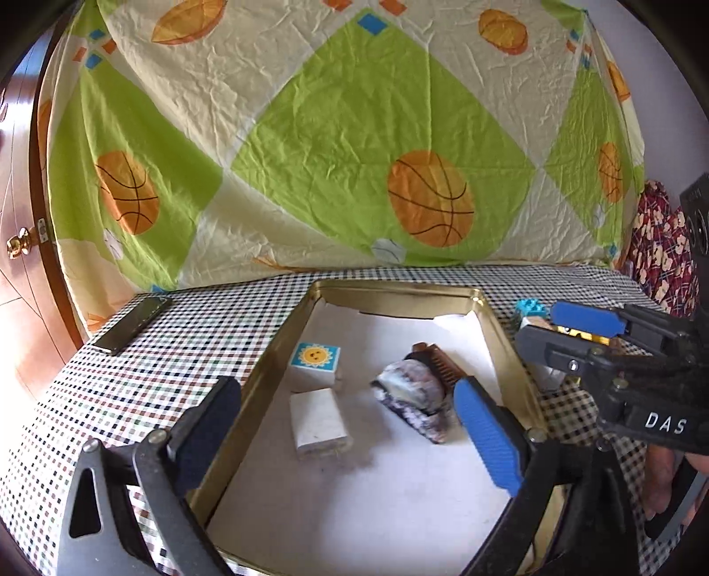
How much distance separates the camera from the spot at pixel x=136, y=160? Answer in a sentence.
=> The distance from the camera to the spot at pixel x=136, y=160 is 29.4 cm.
Tell me the distance between the camera and the spot at pixel x=279, y=216. Answer in a sentence.
=> The spot at pixel x=279, y=216 is at a depth of 39.8 cm.
how far apart the spot at pixel x=279, y=216 and the spot at pixel x=442, y=468
Answer in a sentence.
=> The straight-line distance between the spot at pixel x=279, y=216 and the spot at pixel x=442, y=468 is 38.8 cm.
